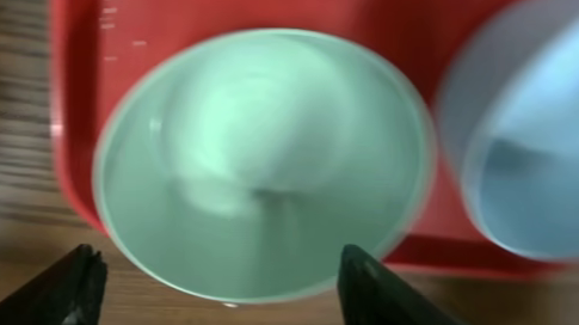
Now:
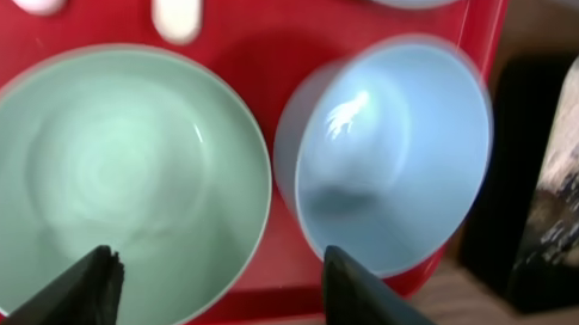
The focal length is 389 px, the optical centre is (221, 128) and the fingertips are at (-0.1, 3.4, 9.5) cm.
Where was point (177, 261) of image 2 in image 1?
[300, 221]
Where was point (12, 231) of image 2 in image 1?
[142, 178]
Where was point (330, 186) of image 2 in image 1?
[498, 140]
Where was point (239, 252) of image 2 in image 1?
[379, 220]
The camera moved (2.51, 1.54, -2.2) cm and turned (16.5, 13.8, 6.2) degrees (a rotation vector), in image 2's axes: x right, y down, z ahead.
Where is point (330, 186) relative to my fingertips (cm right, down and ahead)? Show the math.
Same point in image 1: (498, 140)
Lens distortion: small
Corrected for the turn = (498, 140) rotated by (-16.5, -13.8, -6.2) degrees = (388, 224)
Disparity in x = 388 − 330 = 58 px
Pixels from centre = 388 − 221 = 167 px
Depth = (focal length × move right − pixels from centre × move ahead) ÷ disparity = (389 × 2.51 − 167 × (-2.2)) ÷ 58 = (976.39 − (-367.4)) ÷ 58 = 1343.79 ÷ 58 = 23.2 cm
Right of the camera = (x − centre x) × depth ÷ focal length = (330 − 221) × 23.2 ÷ 389 = 6.5 cm
Down from the camera = (y − centre y) × depth ÷ focal length = (186 − 128) × 23.2 ÷ 389 = 3.5 cm
From the fingertips = (right, down, depth) − fingertips = (6.5, 3.5, 23.2) − (-0.1, 3.4, 9.5) = (6.6, 0.1, 13.7) cm
Between the fingers? no
